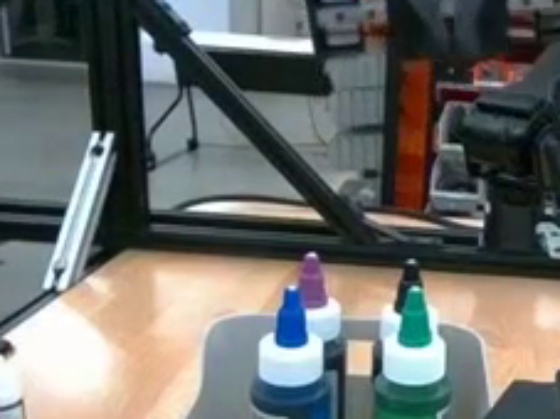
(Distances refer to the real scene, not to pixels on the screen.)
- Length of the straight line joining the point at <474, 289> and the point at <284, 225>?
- 20.2 cm
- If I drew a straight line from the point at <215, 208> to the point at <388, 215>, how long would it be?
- 18.1 cm
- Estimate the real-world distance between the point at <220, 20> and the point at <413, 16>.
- 415.7 cm
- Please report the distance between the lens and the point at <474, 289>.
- 66.9 cm
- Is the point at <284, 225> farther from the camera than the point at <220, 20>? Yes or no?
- no
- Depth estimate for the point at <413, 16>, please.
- 49.1 cm
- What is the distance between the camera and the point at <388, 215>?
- 83.9 cm
